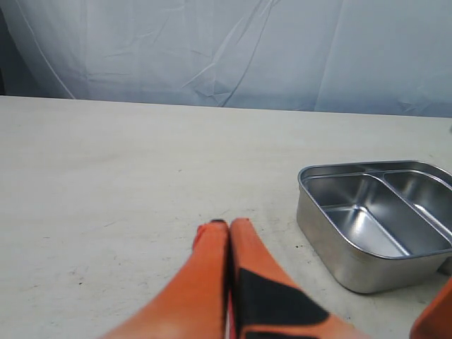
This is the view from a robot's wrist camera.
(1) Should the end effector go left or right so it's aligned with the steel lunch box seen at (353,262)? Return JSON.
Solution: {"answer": "right"}
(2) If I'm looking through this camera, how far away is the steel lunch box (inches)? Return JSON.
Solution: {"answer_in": 12.6}
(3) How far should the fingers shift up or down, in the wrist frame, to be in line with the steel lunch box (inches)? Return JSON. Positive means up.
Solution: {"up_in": -5.2}
